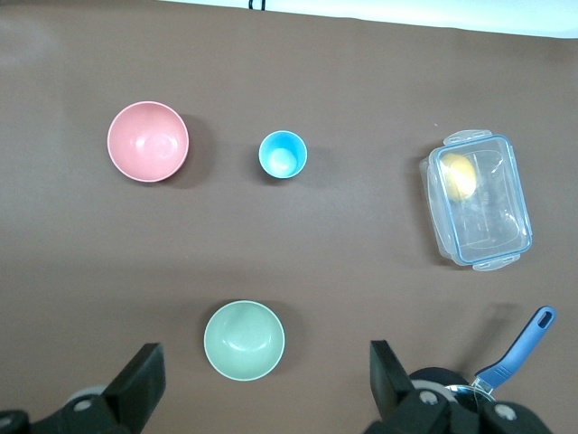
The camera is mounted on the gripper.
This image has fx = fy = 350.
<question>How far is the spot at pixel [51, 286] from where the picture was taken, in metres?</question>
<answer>Close to 0.624 m.</answer>
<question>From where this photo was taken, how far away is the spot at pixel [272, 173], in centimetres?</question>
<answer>62.7 cm or so.</answer>
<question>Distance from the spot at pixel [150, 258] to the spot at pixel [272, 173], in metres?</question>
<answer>Close to 0.268 m.</answer>
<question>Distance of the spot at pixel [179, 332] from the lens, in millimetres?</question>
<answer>Somewhere near 630 mm.</answer>
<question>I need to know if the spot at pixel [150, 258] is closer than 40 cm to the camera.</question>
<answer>No.</answer>
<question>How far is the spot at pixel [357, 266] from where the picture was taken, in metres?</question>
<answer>Maybe 0.638 m.</answer>
